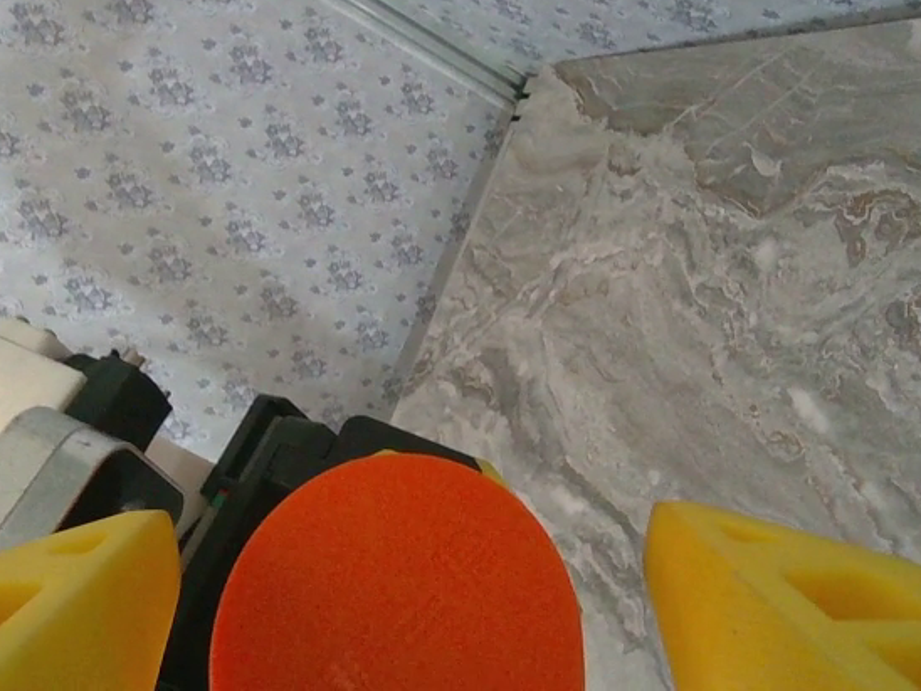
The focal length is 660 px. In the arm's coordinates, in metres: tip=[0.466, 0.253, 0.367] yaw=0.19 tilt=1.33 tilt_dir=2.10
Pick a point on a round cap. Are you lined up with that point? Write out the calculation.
Round cap: pixel (399, 582)
Where the gripper would land if lowered vertically: (411, 536)
Offset right in the picture: about 0.002 m
Offset up in the picture: about -0.007 m
Picture right, in the arm's axes = (cos(yaw), sin(yaw)) = (cos(0.19), sin(0.19)) = (0.982, 0.189)
Picture up, in the arm's axes = (-sin(yaw), cos(yaw)) = (-0.189, 0.982)
Move = offset right * picture right + offset up * picture up = 0.002 * (0.982, 0.189) + (-0.007) * (-0.189, 0.982) = (0.003, -0.006) m
New position = tip + move = (0.466, 0.253) + (0.003, -0.006) = (0.469, 0.247) m
Length of the move = sqrt(0.003^2 + (-0.006)^2) = 0.007 m
Lined up (within 0.02 m)? 0.007 < 0.02, so yes
